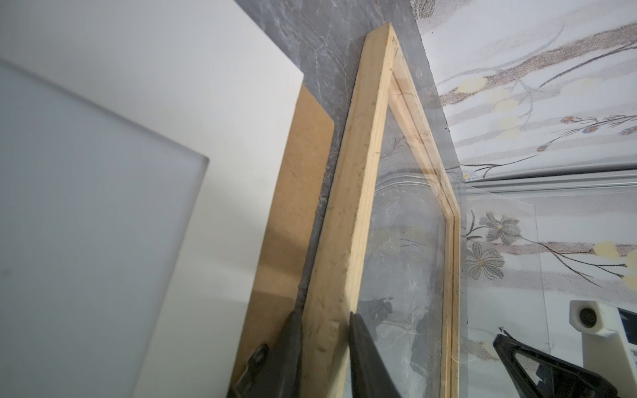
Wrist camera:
lens-to-spot at 492,282 distance - 24.2 inches.
the spot at 328,86 camera depth - 5.1 inches.
distance camera to the spot at 237,105 - 3.1 inches.
the spot at 492,282 → the spot at 300,68 length - 29.5 inches.
distance from camera to the spot at 484,113 - 18.2 inches.
the spot at 351,50 observed depth - 5.9 inches.
closest between the spot at 583,138 and the spot at 300,68 - The spot at 300,68.
